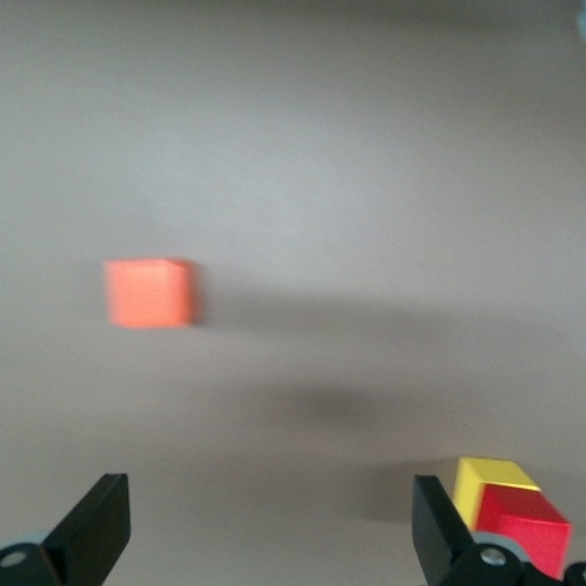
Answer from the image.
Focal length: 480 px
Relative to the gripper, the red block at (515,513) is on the right.
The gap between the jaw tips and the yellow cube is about 29.9 centimeters.
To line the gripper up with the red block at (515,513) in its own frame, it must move 10.5 centimeters down.
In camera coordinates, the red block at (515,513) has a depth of 34.6 centimeters.
